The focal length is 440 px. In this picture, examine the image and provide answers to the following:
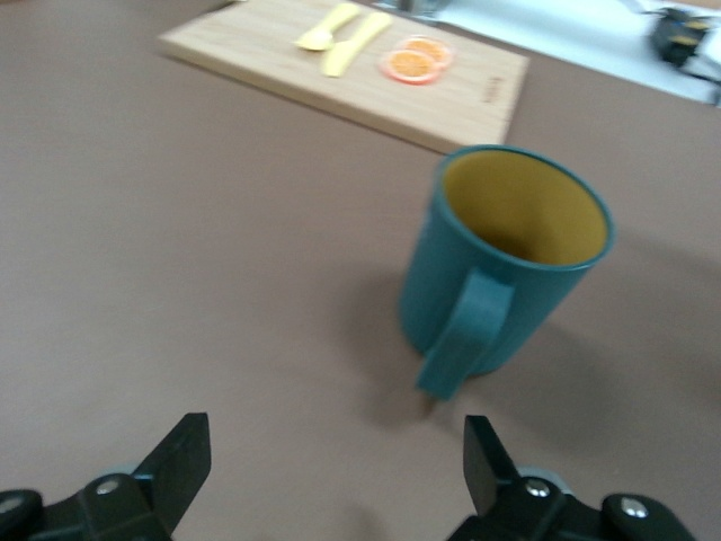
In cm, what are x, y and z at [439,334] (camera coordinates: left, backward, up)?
(-3.8, -22.1, -3.0)

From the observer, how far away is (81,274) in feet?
0.794

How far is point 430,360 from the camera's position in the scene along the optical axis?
198mm

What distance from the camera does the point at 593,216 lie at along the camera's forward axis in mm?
208

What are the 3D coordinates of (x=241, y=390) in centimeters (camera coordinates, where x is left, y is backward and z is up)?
(6.0, -21.4, -5.7)

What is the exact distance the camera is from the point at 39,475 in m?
0.177

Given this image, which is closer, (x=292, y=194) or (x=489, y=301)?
(x=489, y=301)

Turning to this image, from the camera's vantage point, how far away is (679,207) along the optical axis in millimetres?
386

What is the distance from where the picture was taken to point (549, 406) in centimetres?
23.6

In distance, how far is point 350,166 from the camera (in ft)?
1.143

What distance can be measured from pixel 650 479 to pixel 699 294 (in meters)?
0.164

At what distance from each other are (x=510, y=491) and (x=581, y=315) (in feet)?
0.688

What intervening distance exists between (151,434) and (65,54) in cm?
37.5

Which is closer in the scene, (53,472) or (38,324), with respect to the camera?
(53,472)

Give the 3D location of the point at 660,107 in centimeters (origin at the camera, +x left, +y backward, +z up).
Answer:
(-36.2, -52.9, 20.5)

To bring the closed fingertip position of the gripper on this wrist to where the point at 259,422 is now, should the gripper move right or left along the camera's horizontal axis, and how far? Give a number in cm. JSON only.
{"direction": "left", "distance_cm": 3.9}

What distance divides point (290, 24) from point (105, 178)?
0.954ft

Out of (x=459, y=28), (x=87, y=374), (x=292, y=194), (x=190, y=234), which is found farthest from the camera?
(x=459, y=28)

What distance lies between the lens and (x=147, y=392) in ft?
0.674

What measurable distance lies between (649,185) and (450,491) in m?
0.357

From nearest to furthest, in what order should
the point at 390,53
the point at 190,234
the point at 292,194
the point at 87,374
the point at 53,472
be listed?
the point at 53,472 < the point at 87,374 < the point at 190,234 < the point at 292,194 < the point at 390,53

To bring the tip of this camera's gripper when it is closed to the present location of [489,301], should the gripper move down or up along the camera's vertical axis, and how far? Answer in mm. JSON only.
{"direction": "up", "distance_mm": 52}

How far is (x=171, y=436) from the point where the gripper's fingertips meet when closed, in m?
0.060

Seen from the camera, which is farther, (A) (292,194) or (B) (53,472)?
(A) (292,194)

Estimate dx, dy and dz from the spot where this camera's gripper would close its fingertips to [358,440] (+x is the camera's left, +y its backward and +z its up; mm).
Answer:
(-8, -43, -16)

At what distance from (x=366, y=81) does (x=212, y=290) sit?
268 millimetres

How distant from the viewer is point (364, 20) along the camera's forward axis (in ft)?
1.655
